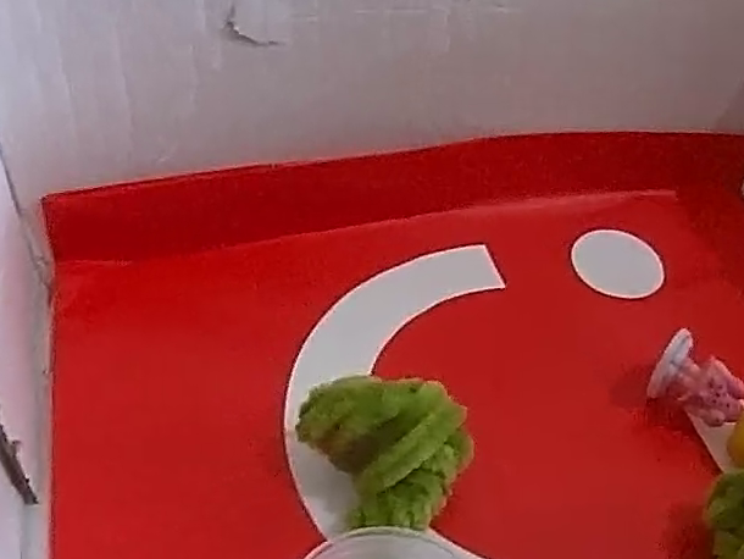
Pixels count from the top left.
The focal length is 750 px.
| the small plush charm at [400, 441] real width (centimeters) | 3.4 |
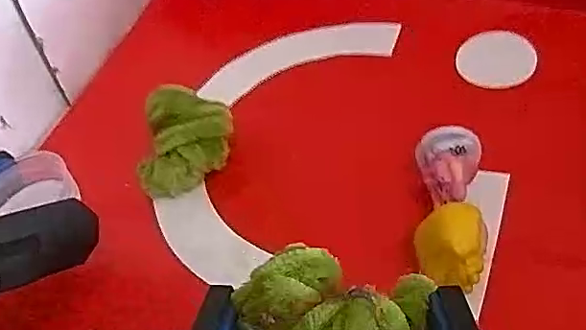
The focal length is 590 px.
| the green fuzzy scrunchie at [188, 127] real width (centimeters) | 2.6 |
